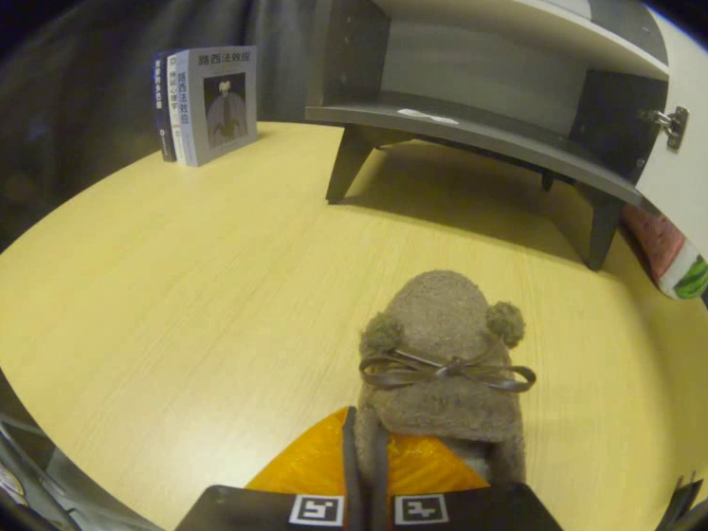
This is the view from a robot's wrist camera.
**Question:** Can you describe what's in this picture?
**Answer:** A gripper with orange fingers is at a fuzzy brown hat with pom-poms on a light wooden table, with a few upright books and an open grey cabinet on legs behind it.

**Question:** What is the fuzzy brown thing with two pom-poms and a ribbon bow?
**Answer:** A knitted or fleecy hat

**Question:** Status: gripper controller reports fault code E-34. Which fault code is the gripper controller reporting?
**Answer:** E-34

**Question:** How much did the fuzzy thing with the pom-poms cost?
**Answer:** I can't tell its price from the photo.

**Question:** The grey shoe cabinet @ (475, 131) is how far from the camera, in mm?
**Answer:** The camera is separated from the grey shoe cabinet @ (475, 131) by 252 millimeters.

